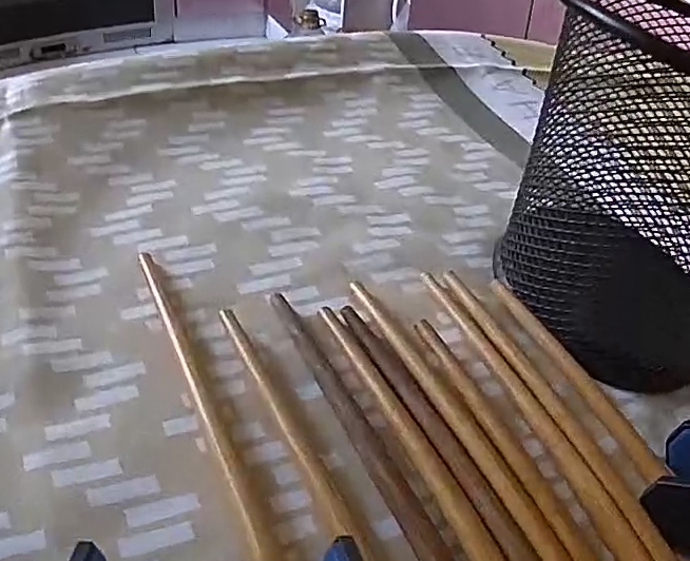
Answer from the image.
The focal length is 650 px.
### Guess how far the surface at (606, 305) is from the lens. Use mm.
173

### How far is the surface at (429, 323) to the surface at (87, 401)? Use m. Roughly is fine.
0.10

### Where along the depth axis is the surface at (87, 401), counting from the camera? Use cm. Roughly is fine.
15

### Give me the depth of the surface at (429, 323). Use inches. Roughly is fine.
7

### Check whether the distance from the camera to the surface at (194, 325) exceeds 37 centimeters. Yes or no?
no

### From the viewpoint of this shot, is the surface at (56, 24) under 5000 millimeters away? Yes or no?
yes

